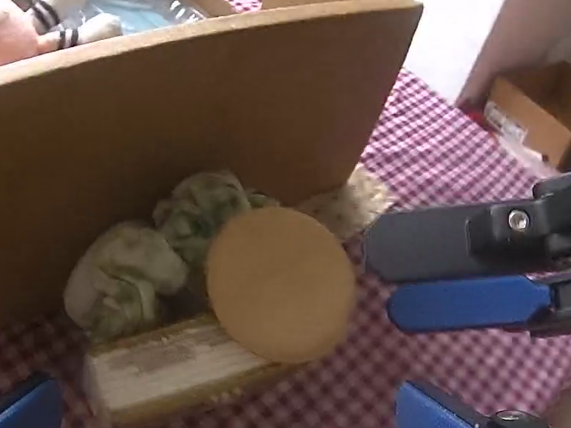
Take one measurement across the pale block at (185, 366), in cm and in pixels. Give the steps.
Real span ≈ 2.4 cm
Edges: (172, 325), (198, 405)
Apparent span = sqrt((198 - 172)^2 + (405 - 325)^2) = 84 px
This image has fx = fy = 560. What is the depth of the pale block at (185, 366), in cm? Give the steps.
Depth = focal length * real span / apparent span = 560 * 2.4 / 84 = 16.0 cm
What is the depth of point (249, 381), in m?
0.156
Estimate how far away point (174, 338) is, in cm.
15.4
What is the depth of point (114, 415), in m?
0.138
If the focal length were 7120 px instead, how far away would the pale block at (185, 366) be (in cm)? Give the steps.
Depth = focal length * real span / apparent span = 7120 * 2.4 / 84 = 203.4 cm
